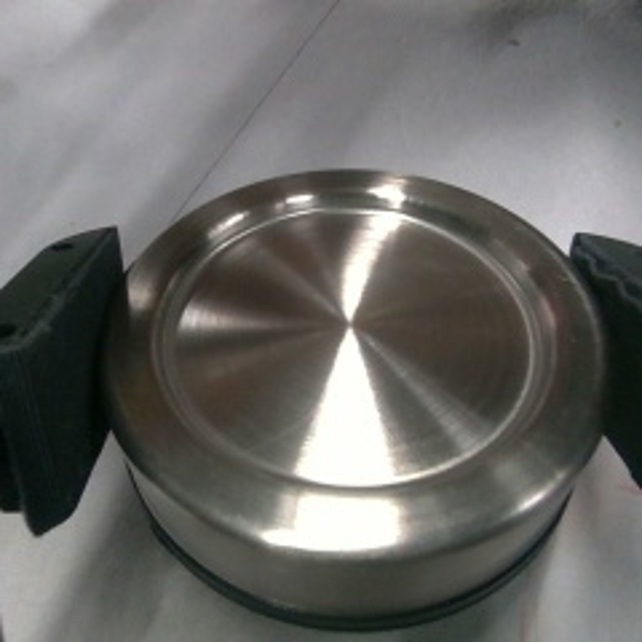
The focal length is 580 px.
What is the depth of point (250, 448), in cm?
7.1
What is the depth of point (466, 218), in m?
0.091
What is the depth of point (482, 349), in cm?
7.9
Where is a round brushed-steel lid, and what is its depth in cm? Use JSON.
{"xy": [357, 341], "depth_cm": 8.0}
